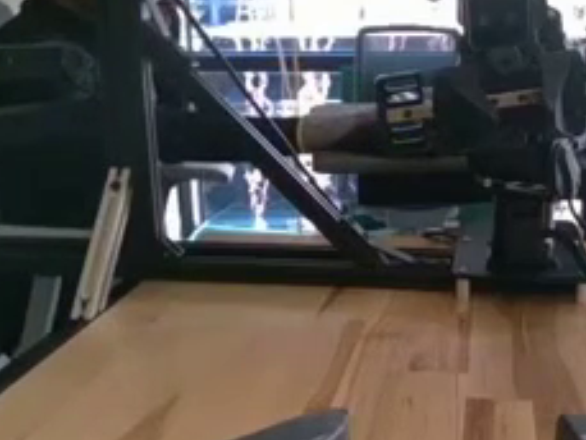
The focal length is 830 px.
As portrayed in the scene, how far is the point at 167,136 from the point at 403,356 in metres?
0.344

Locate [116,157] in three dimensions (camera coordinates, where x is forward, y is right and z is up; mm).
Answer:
(793, -159, 55)

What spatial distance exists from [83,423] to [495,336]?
0.314m

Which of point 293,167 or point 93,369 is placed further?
point 293,167

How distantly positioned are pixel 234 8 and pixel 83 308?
2926 millimetres

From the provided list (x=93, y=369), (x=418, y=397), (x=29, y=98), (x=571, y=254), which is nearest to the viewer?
(x=418, y=397)

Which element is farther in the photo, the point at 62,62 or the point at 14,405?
the point at 62,62

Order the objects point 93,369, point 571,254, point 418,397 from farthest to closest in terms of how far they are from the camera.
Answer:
point 571,254 → point 93,369 → point 418,397

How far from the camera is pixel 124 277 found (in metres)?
0.811

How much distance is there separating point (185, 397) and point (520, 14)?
1.154ft

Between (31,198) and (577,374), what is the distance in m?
0.625

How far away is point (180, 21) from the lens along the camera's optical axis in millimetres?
813

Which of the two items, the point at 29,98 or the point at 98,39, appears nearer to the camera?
the point at 98,39

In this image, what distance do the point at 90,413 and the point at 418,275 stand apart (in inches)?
13.33

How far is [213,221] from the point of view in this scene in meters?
0.899

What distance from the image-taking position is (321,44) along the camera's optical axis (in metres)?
3.451

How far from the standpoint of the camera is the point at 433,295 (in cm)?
73.8

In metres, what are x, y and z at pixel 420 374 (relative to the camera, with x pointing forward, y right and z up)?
(0.578, 0.092, -0.110)

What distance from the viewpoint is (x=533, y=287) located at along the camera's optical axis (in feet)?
2.392

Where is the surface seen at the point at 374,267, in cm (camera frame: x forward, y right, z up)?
(78.5, 7.9, -4.6)

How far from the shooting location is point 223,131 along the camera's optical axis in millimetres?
810

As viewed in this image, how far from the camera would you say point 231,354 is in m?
0.631

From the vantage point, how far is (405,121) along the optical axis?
610 millimetres
